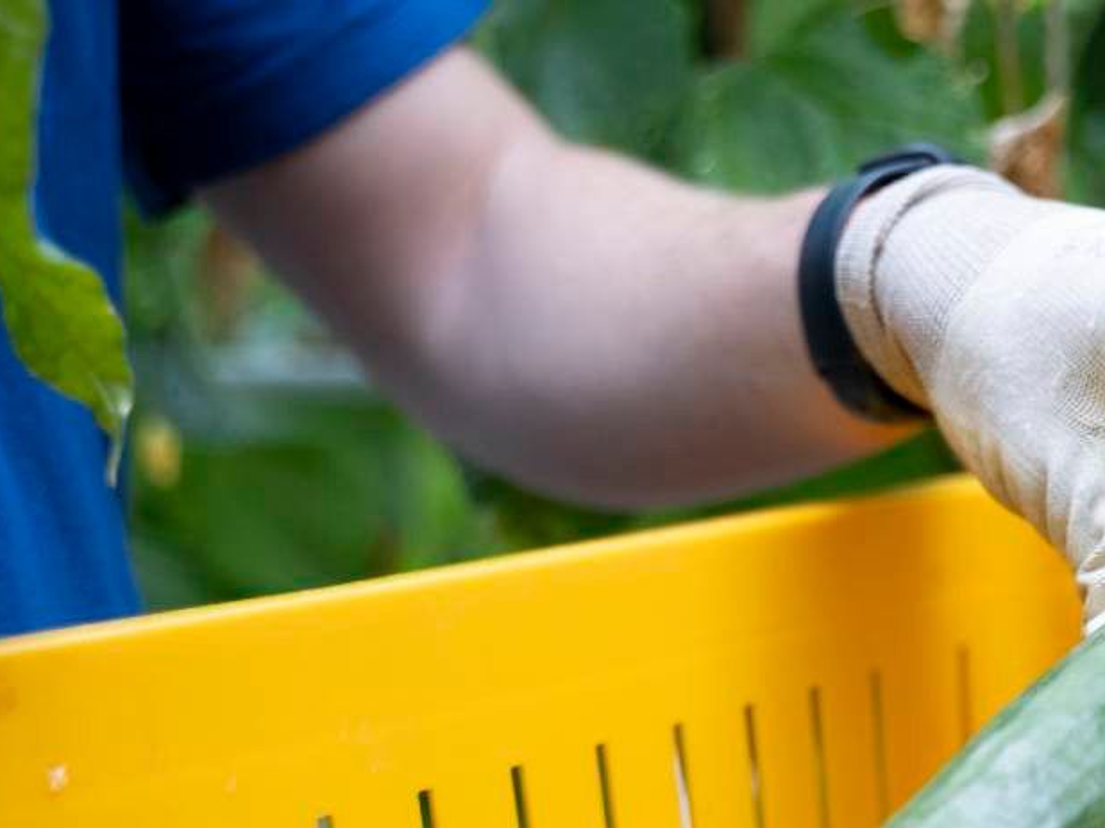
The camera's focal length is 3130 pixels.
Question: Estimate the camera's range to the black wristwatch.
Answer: 32.3 inches.

